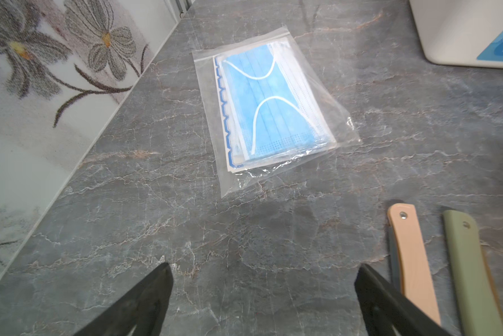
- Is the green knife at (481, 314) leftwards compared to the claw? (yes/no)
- No.
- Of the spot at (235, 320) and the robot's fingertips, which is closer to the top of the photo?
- The robot's fingertips.
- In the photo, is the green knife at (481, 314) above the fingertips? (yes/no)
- No.
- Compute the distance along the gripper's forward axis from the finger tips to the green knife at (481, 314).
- 13 millimetres.
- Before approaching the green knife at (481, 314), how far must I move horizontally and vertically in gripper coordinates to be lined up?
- Right 156 millimetres / down 59 millimetres.
